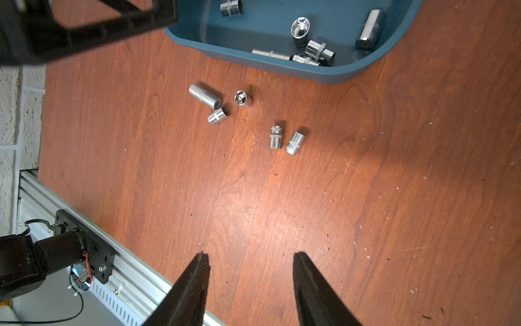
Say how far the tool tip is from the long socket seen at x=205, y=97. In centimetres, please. 21.0
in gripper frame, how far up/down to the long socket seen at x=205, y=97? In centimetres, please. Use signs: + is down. -5.0
